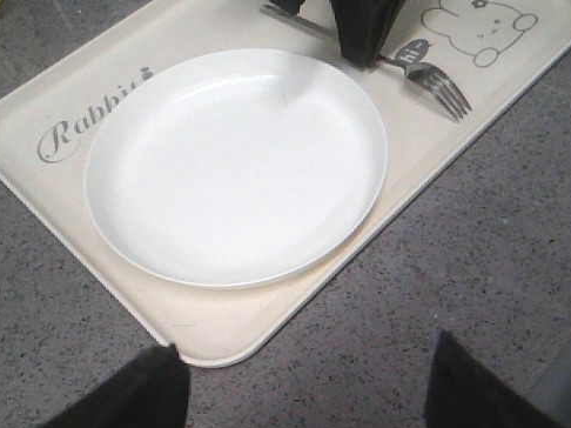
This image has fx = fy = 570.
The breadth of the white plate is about 18.1 cm.
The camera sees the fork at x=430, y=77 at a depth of 37.3 cm.
